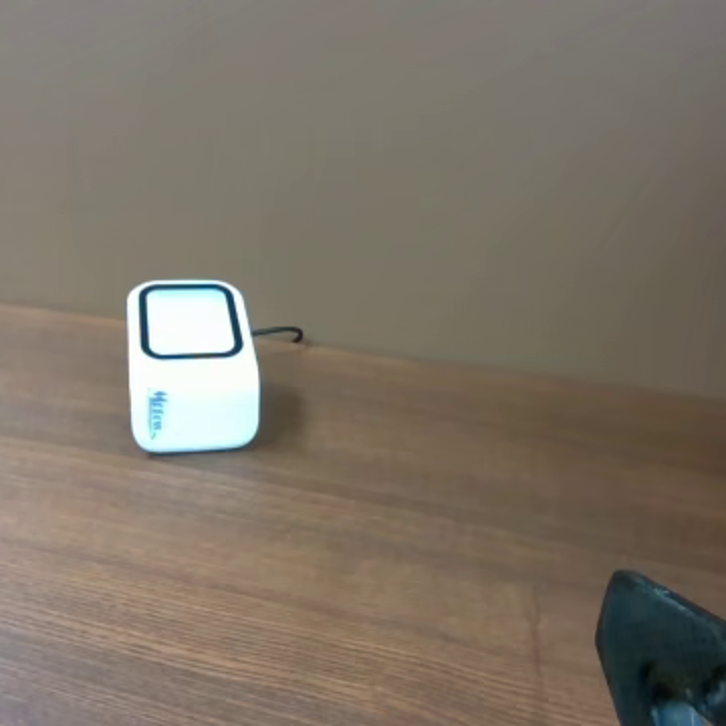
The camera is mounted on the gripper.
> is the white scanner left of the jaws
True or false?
true
